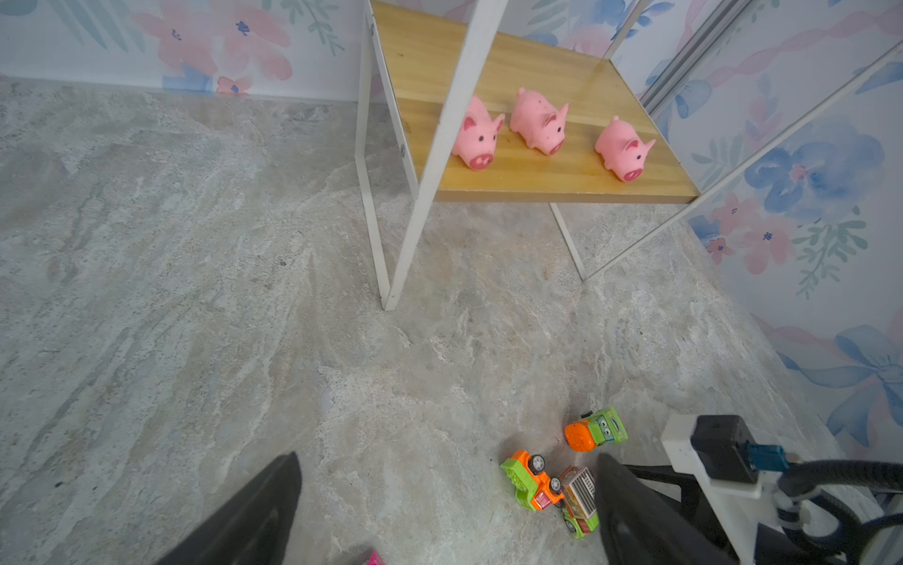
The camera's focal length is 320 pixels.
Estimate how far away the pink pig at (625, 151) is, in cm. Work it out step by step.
Real span ≈ 4.2 cm
Edges: (599, 135), (644, 163)
Apparent span = √((644 - 599)² + (163 - 135)²) = 53 px
Depth = focal length · real span / apparent span = 320 · 4.2 / 53 = 25.4 cm
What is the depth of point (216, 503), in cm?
22.6
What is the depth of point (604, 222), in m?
0.516
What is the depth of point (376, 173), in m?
0.404
